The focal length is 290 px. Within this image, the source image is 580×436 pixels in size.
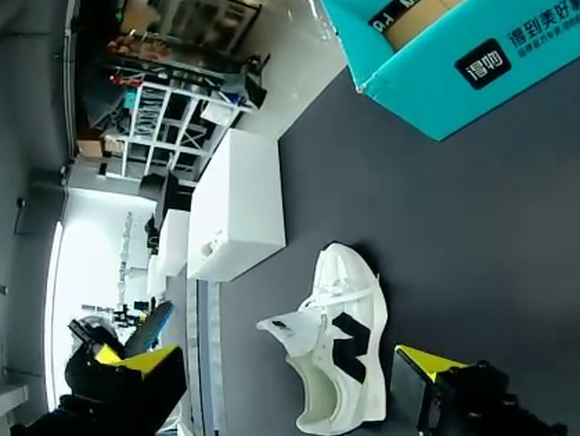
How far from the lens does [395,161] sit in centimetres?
42.2

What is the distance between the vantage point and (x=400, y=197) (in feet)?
1.32

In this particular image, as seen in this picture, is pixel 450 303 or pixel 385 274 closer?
pixel 450 303

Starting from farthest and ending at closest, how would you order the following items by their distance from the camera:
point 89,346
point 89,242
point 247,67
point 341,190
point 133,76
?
point 89,242
point 247,67
point 133,76
point 341,190
point 89,346

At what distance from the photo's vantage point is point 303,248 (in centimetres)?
59.5

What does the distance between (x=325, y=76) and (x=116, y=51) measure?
2.31 m

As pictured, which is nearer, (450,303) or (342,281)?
(450,303)

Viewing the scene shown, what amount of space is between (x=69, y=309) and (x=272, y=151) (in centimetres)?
459.3

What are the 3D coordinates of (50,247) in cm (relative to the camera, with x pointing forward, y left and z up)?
(353.2, 389.8, -36.1)

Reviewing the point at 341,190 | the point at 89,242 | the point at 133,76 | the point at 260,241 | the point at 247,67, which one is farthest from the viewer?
the point at 89,242

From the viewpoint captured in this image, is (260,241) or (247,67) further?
(247,67)

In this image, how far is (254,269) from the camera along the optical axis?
0.78 meters

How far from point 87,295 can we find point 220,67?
3.83m

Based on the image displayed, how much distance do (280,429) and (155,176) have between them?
14.641 ft

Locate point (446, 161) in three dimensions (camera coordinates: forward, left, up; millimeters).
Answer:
(341, -206, 79)

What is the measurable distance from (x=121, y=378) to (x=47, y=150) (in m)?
5.24

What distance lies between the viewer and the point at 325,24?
2.31 meters

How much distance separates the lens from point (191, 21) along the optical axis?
3.99 m

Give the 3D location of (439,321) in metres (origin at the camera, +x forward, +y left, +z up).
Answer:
(0.309, -0.186, -0.125)

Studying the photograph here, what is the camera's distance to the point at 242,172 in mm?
665

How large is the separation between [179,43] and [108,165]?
263.3 centimetres

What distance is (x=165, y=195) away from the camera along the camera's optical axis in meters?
3.54

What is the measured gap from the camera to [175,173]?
4690mm
